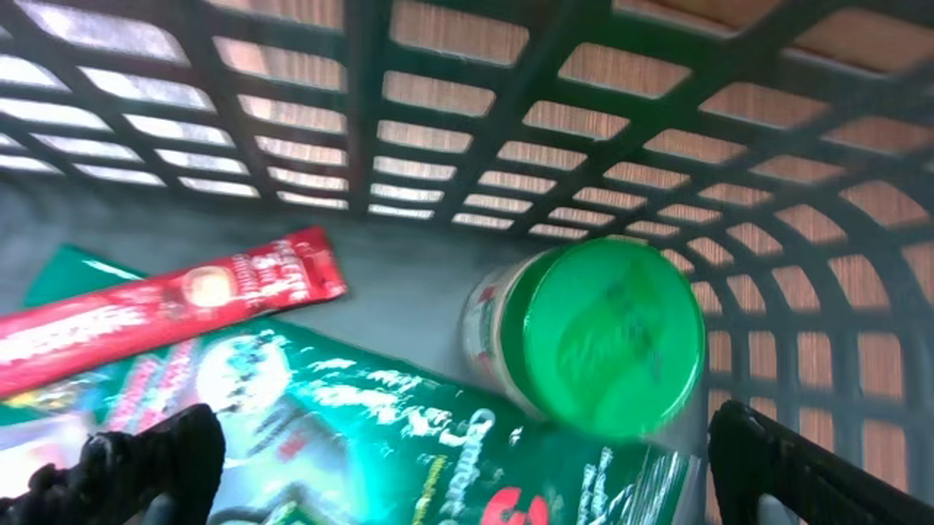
Operator: gripper to the red sachet: go left or go right?
Robot: left
Operator: how much to move the arm left or right and up or down so it lines up with the green printed packet
Answer in cm. Round it. Use signs: + is right and up.
Robot: [-4, -8]
Operator: Sideways adjustment for the green lid in cm? Round it. Positive means right.
Robot: 5
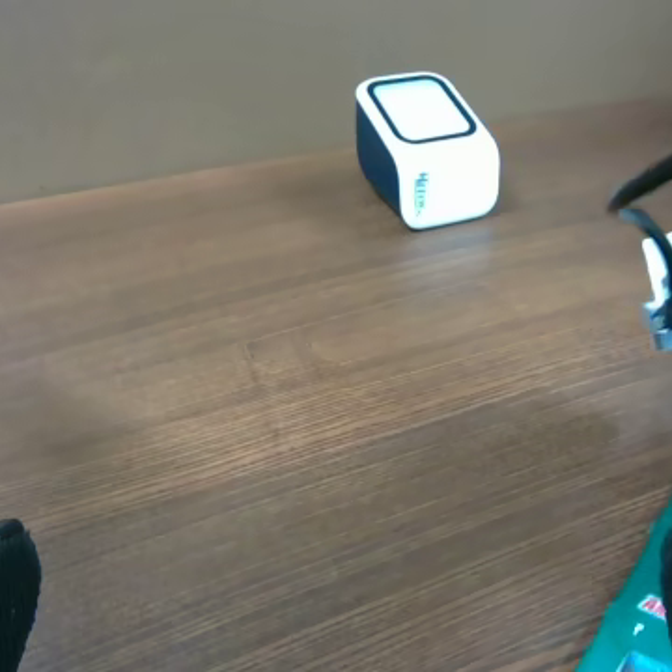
Operator: gripper to the small white box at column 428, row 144: go left or go right?
Robot: right
